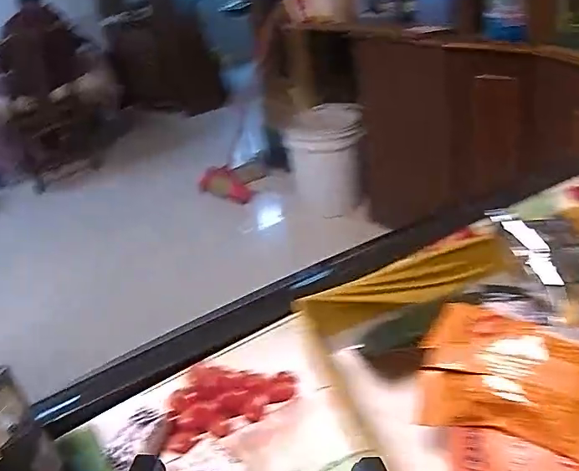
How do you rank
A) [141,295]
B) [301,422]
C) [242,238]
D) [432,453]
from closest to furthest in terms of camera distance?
1. [432,453]
2. [301,422]
3. [141,295]
4. [242,238]

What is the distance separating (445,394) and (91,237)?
2231 mm

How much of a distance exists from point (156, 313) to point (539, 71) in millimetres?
1393

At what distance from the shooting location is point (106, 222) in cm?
230.3

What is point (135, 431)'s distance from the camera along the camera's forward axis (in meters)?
0.234

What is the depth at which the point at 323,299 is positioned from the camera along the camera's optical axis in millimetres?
267

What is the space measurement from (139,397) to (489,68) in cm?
137.8

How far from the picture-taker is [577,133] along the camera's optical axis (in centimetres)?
125.0

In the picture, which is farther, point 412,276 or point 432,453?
point 412,276

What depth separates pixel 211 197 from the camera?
2355 mm

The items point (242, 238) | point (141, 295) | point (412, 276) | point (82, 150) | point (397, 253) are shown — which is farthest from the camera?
point (82, 150)

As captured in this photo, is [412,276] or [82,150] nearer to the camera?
[412,276]

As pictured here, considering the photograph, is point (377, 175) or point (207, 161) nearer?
point (377, 175)

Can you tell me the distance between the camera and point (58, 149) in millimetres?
3032

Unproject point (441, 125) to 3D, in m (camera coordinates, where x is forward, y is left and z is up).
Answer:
(1.483, -0.453, 0.343)

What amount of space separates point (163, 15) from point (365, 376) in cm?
364.8

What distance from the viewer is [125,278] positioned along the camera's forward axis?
6.106 feet

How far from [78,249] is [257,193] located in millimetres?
833

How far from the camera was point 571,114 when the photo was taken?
124.4cm

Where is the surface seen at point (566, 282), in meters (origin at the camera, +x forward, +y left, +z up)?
(0.232, -0.140, -0.018)

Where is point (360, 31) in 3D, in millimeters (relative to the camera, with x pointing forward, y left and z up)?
(1592, -235, 678)

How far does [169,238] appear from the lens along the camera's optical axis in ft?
6.806

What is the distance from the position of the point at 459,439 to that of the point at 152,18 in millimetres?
3836
